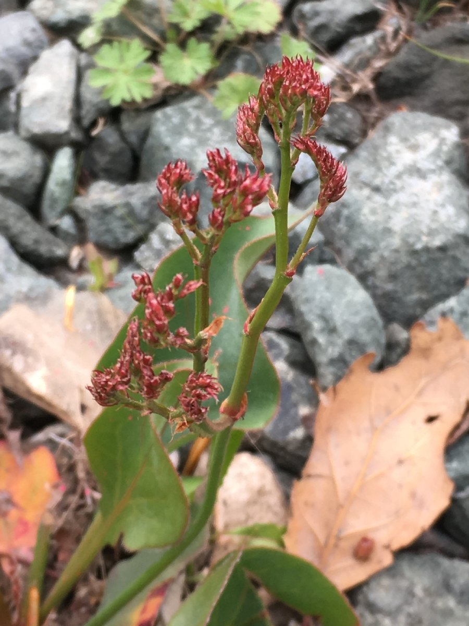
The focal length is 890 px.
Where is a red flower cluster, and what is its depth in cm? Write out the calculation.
Location: (128, 373)
Endpoints: (99, 404), (148, 354)
Apparent size = √((148 − 99)² + (404 − 354)²) = 70 px
True size ≈ 1.6 cm
Distance from the camera = focal length × true size ÷ apparent size = 890 × 1.6 ÷ 70 = 20.3 cm
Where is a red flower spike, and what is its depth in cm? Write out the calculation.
Location: (232, 190)
Endpoints: (227, 150), (236, 221)
Apparent size = √((236 − 227)² + (221 − 150)²) = 72 px
True size ≈ 1.6 cm
Distance from the camera = focal length × true size ÷ apparent size = 890 × 1.6 ÷ 72 = 19.8 cm
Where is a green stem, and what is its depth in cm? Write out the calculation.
Location: (276, 284)
Endpoints: (234, 413), (288, 121)
Apparent size = √((288 − 234)² + (413 − 121)²) = 297 px
True size ≈ 6.8 cm
Distance from the camera = focal length × true size ÷ apparent size = 890 × 6.8 ÷ 297 = 20.4 cm
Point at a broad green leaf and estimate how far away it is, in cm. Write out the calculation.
Location: (229, 305)
Endpoints: (231, 226), (234, 446)
Apparent size = √((234 − 231)² + (446 − 226)²) = 220 px
True size ≈ 6.9 cm
Distance from the camera = focal length × true size ÷ apparent size = 890 × 6.9 ÷ 220 = 27.9 cm
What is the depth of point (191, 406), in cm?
20.2
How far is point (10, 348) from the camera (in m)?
0.35
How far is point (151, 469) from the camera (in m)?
0.27
